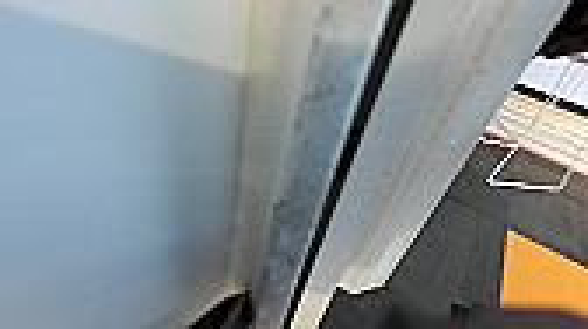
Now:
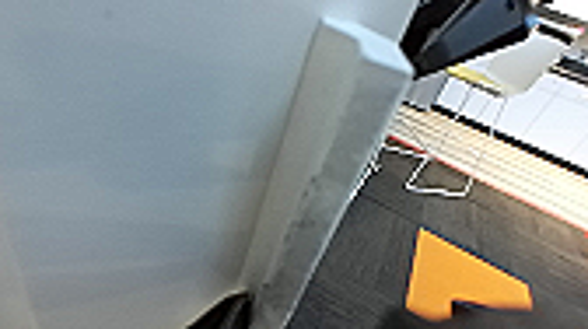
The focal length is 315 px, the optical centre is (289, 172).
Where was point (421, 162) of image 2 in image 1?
[508, 153]
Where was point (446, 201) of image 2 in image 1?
[538, 197]
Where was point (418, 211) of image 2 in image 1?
[505, 210]
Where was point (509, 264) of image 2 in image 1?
out of view
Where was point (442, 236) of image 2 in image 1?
[536, 238]
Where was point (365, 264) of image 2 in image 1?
[446, 271]
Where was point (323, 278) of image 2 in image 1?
[403, 287]
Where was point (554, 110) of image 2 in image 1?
out of view
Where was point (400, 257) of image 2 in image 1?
[487, 263]
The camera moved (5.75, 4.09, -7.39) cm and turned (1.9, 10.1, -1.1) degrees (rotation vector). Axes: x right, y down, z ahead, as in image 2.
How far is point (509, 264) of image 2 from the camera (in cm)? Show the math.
In image 1: out of view, so can't triangulate
Depth by eye ≈ 180.7 cm
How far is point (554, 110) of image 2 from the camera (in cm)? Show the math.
In image 1: out of view, so can't triangulate
Depth by eye ≈ 303.2 cm
